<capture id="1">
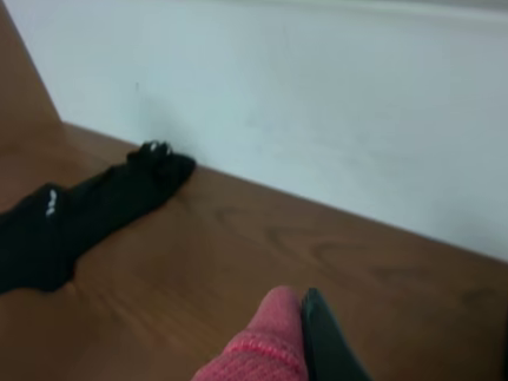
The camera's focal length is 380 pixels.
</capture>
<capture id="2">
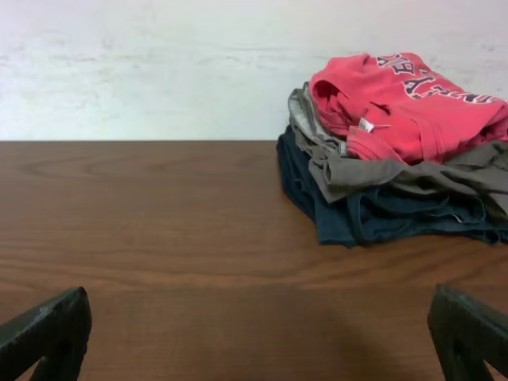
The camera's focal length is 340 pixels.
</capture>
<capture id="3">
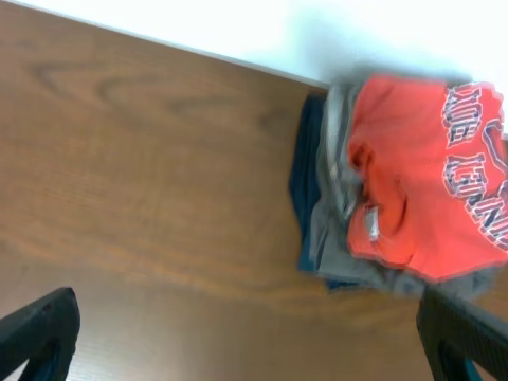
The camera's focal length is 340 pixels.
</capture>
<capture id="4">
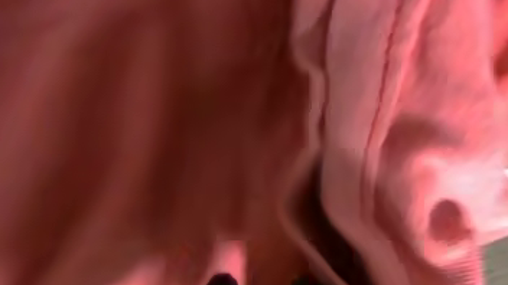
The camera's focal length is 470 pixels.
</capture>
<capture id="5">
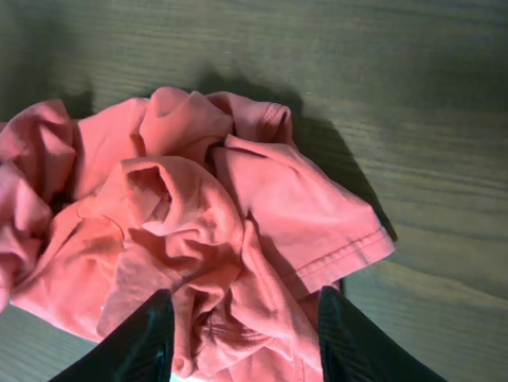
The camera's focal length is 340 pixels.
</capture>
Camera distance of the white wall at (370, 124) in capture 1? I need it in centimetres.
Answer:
56.0 cm
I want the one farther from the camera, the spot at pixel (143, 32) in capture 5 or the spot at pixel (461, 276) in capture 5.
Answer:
The spot at pixel (143, 32) in capture 5
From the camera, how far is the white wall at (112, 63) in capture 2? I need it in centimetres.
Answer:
54.9 cm
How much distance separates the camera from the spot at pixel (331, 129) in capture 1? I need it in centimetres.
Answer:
60.6 cm
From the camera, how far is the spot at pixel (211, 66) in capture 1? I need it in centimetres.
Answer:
66.8 cm
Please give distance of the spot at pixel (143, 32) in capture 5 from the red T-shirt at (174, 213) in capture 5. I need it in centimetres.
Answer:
18.1 cm
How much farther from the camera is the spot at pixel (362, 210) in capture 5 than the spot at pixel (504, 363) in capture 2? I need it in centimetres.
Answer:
15.4 cm
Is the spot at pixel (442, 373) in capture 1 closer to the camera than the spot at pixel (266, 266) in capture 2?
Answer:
No
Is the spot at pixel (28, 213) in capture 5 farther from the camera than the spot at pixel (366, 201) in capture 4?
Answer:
Yes
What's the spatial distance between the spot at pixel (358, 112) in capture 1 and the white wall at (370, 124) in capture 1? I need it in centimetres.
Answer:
2.5 cm
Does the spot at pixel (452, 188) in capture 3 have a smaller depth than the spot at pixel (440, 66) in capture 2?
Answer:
Yes
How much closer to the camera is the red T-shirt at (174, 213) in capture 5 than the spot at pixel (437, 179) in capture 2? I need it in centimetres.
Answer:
11.2 cm
